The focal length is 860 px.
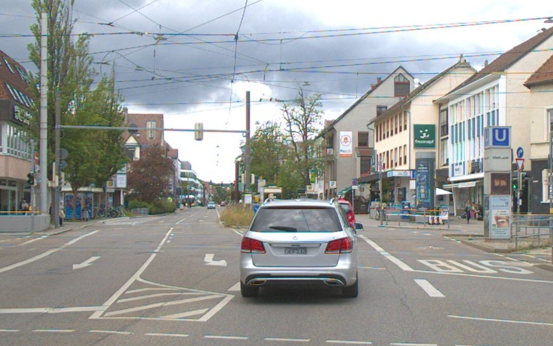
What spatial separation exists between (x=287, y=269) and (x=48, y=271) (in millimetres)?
9494

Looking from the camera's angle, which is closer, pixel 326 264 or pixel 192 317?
pixel 192 317

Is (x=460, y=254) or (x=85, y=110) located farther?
(x=85, y=110)

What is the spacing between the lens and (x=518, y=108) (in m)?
60.2

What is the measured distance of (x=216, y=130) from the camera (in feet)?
175

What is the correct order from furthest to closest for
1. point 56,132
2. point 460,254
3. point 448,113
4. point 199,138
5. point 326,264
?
1. point 448,113
2. point 56,132
3. point 199,138
4. point 460,254
5. point 326,264

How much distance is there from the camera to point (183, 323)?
35.0ft

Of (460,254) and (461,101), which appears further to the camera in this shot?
(461,101)

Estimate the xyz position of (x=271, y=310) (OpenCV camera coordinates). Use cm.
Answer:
(-6, 180, 1185)

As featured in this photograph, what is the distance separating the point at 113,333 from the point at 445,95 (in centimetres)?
6536

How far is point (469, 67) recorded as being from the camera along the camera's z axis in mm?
77525

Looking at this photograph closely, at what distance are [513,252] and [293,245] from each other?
14.6m

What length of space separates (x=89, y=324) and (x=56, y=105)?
164 feet

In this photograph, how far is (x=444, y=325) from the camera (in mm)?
10296

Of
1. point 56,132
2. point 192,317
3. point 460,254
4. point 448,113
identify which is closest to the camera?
point 192,317

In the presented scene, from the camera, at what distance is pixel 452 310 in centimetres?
1172

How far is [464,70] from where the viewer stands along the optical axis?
77537 mm

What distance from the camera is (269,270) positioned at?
12143 millimetres

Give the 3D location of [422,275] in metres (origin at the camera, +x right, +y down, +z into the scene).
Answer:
(2.92, 1.95, 17.10)

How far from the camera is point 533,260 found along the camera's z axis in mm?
21682

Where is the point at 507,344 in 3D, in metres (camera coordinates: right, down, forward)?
(2.45, 1.73, 8.97)

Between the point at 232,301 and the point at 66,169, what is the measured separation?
4981 centimetres

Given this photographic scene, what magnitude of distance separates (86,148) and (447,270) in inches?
1737
